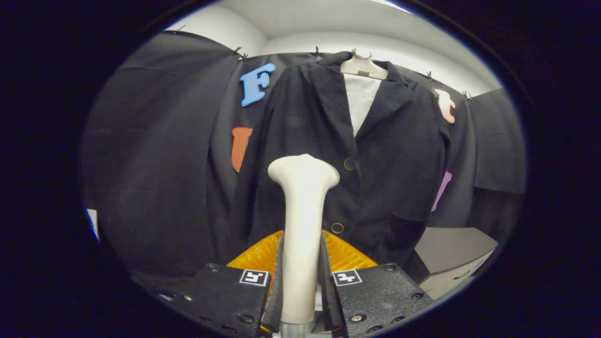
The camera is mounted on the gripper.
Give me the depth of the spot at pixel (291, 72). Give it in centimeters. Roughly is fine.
29 cm
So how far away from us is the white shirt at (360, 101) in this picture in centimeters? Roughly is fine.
26 cm
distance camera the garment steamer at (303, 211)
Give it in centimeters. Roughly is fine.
12 cm
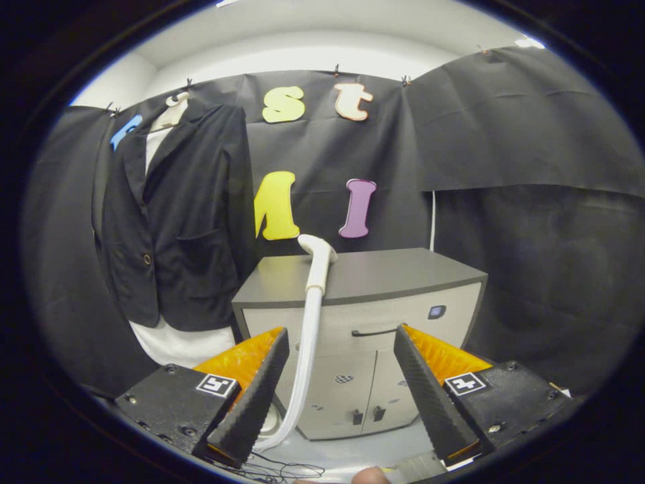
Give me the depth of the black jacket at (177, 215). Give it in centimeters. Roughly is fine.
39 cm
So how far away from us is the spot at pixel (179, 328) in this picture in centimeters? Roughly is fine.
38 cm
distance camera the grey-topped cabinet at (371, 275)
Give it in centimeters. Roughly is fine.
44 cm
